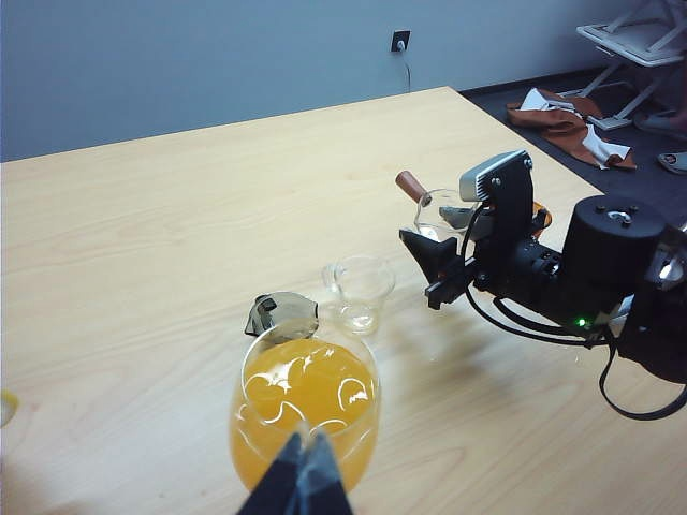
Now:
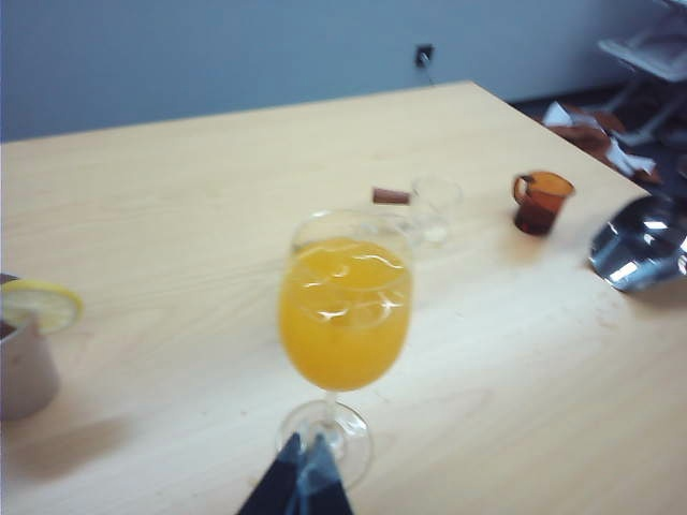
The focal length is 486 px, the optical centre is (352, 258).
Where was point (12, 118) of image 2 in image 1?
out of view
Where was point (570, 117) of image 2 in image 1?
[547, 102]
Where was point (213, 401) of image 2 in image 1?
[170, 481]
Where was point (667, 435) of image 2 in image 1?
[642, 493]
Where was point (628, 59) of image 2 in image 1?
[606, 45]
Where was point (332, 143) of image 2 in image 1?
[301, 162]
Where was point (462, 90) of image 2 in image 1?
[438, 97]
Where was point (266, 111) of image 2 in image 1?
[231, 125]
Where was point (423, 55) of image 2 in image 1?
[400, 43]
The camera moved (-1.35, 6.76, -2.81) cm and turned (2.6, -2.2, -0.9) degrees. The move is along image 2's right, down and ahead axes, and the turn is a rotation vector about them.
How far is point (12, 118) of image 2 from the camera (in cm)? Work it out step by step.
Match in image 1: out of view, so can't triangulate
Depth by eye ≈ 159.1 cm
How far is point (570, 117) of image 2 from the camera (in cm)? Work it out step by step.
Match in image 1: (547, 102)
Lens distortion: small
With the camera's turn undone = (547, 102) rotated by (-2.6, 2.2, 0.9) degrees = (569, 127)
Disparity in y = 127 − 117 = 10 px
Pixels from centre = 127 − 258 = -131 px
Depth = (focal length × move down − pixels from centre × move ahead) ÷ disparity = (486 × 6.76 − (-131) × (-2.81)) ÷ 10 = (3285.36 − 368.11) ÷ 10 = 2917.25 ÷ 10 = 291.7 cm
